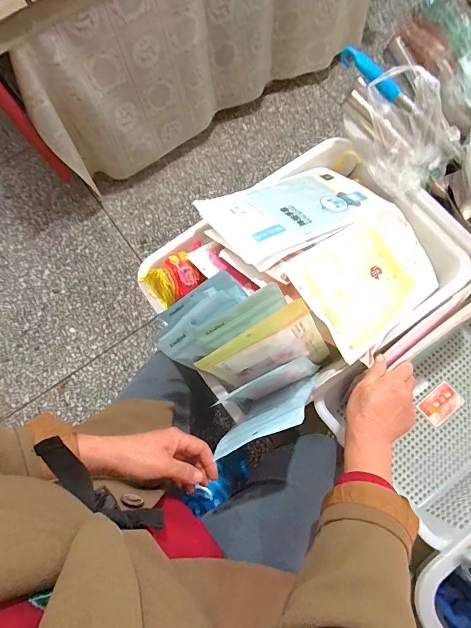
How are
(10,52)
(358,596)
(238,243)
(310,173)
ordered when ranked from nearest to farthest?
(358,596) → (238,243) → (310,173) → (10,52)

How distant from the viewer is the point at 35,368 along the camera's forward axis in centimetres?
119.1

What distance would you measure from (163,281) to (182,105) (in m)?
0.90

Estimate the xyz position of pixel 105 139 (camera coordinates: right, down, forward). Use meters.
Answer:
(-0.391, -0.515, 1.225)

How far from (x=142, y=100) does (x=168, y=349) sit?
99.0cm

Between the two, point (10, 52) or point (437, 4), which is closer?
point (437, 4)

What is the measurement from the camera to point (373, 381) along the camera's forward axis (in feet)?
1.56

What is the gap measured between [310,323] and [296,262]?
0.11 metres

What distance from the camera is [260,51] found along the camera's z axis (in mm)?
1333

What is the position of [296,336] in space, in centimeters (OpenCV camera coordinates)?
(7.7, 3.3, 45.1)

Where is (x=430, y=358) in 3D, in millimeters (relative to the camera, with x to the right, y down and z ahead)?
(358, 89, 657)

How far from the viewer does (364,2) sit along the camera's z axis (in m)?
1.45

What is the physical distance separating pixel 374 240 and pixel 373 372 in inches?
8.76

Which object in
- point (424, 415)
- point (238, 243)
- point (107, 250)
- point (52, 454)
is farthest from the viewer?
point (107, 250)

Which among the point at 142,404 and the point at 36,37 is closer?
the point at 142,404

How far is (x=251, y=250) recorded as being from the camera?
546mm

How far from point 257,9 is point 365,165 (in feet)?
2.88

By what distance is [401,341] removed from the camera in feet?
1.78

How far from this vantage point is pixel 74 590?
19.1cm

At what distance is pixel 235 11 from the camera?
120.1 cm

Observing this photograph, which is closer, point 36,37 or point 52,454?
point 52,454

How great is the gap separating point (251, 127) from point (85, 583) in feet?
5.00

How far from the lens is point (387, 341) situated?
0.55 m
